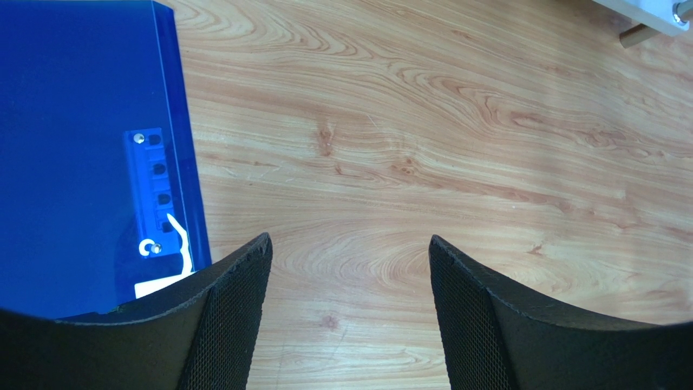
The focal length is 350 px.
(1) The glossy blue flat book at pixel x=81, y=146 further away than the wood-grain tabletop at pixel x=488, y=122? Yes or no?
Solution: No
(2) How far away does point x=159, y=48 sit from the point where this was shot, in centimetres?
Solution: Point x=159, y=48 sits about 28.3 centimetres away.
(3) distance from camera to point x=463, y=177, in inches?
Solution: Approximately 15.3 inches.
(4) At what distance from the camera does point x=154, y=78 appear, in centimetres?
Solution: It's about 28.0 centimetres away.
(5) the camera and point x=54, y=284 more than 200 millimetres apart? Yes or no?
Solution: Yes
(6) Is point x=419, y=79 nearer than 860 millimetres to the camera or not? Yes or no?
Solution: Yes
